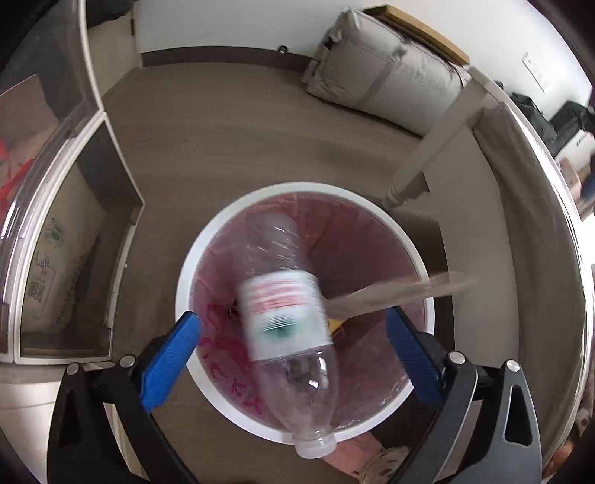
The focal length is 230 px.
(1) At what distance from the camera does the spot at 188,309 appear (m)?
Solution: 0.169
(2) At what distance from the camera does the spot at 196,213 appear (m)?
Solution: 0.497
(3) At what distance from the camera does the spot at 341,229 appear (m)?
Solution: 0.280
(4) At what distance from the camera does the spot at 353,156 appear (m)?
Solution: 0.681
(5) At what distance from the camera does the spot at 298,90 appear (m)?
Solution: 0.780
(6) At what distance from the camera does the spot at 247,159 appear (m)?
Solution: 0.587
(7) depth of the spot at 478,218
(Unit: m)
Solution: 0.277
